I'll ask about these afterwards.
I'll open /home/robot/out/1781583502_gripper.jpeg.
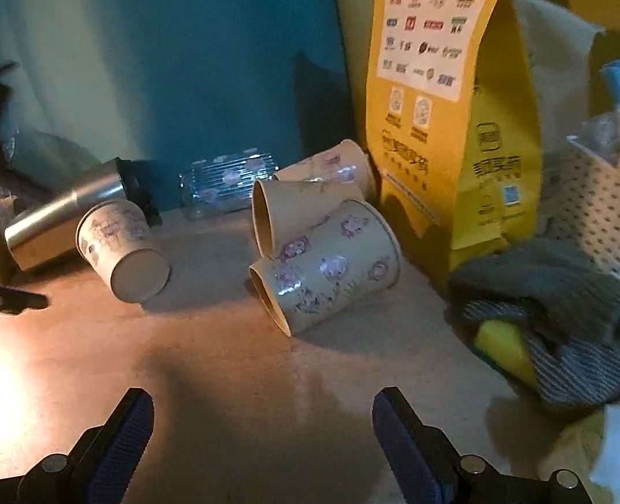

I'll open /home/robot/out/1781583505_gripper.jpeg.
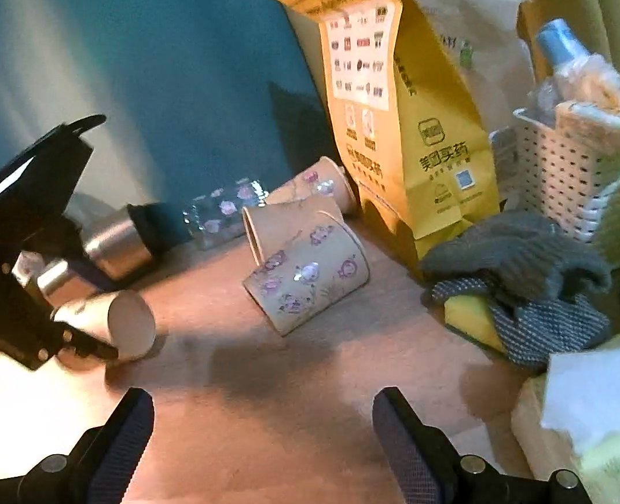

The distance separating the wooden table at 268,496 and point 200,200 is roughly 33.3 centimeters.
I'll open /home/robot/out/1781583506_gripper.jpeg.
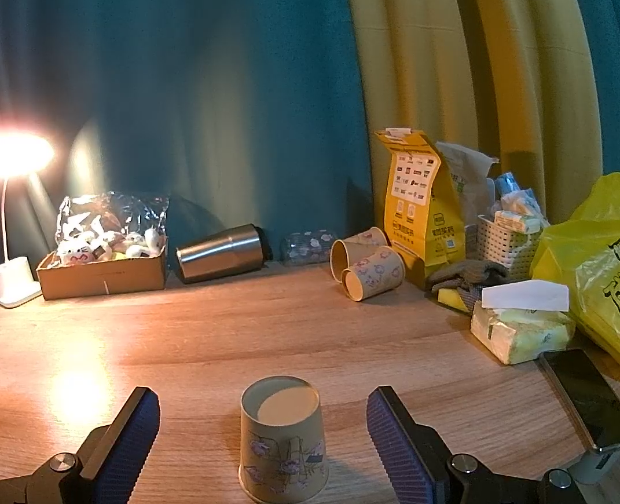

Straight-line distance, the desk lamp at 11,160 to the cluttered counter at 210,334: 51.6 centimeters.
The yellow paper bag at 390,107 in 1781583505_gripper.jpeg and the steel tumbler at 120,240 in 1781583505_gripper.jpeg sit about 31.7 centimeters from each other.
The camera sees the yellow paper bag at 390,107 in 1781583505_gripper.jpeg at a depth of 22.0 centimeters.
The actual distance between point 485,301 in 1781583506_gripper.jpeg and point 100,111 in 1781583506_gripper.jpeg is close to 71.0 centimeters.
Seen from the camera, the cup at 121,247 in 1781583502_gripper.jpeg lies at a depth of 24.7 centimeters.
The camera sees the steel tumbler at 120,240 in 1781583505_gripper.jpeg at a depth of 36.6 centimeters.
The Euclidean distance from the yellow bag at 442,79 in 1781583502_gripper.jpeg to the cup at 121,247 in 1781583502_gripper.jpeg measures 25.8 centimeters.
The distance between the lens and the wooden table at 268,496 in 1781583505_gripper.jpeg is 16.5 centimeters.
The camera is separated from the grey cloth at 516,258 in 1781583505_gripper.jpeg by 18.3 centimeters.
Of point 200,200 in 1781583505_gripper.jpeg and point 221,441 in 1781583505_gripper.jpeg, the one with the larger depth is point 200,200 in 1781583505_gripper.jpeg.
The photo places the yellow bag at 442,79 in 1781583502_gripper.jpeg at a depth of 19.7 centimeters.
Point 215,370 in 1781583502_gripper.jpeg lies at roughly 21.2 centimeters from the camera.
